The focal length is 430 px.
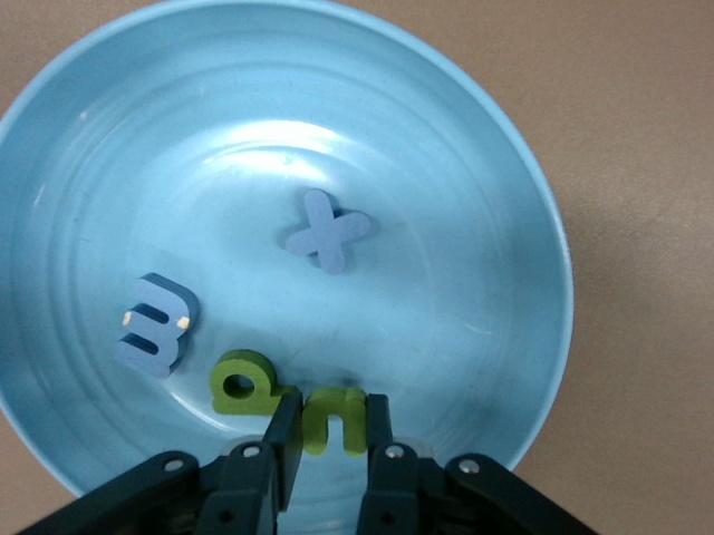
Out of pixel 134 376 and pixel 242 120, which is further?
pixel 134 376

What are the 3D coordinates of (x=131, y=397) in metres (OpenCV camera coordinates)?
(-0.092, 0.050, 0.173)

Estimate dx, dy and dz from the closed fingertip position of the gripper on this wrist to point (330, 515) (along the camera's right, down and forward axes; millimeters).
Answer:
(-2, 35, 8)

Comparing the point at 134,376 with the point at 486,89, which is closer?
the point at 486,89

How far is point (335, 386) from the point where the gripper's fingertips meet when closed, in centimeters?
1.8

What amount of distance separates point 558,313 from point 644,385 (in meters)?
0.068

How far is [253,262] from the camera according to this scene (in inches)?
6.26

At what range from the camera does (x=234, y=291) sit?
0.162 metres

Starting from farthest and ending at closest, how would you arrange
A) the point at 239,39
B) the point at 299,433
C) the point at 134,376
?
the point at 134,376, the point at 299,433, the point at 239,39

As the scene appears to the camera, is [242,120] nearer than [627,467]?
Yes

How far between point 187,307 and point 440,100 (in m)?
0.112

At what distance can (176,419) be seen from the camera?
0.175 m

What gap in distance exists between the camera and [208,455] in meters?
0.177

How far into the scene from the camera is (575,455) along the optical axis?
0.181m

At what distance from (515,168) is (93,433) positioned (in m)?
0.183

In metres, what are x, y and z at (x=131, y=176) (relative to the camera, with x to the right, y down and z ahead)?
(-0.080, -0.034, 0.151)

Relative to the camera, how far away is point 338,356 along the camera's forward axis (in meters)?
0.167

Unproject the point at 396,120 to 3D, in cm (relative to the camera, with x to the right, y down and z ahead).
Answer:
(1.2, -4.9, 14.1)

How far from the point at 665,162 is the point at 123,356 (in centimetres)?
21.1

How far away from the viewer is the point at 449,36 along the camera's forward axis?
14.4 cm

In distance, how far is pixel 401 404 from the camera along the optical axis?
0.559 ft

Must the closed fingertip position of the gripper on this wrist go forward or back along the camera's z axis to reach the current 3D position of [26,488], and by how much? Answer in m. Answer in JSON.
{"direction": "forward", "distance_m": 0.030}

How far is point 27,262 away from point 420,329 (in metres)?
0.143

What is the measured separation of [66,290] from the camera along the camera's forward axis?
160mm

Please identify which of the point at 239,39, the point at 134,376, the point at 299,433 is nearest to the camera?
the point at 239,39

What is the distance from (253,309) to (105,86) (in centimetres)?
8.7

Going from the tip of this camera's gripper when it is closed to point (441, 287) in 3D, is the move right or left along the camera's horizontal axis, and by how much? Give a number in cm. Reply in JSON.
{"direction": "right", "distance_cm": 4.0}
